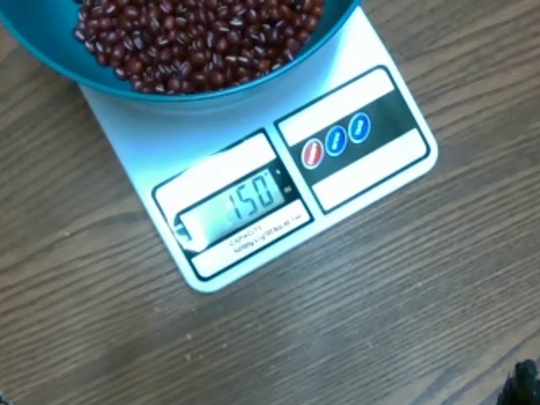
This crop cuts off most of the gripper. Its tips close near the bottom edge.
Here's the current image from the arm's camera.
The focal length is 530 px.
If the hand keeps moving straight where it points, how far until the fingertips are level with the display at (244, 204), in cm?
That'd be 17.9 centimeters.
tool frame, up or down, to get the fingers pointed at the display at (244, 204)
Go down.
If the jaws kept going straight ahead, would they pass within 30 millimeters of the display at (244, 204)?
no
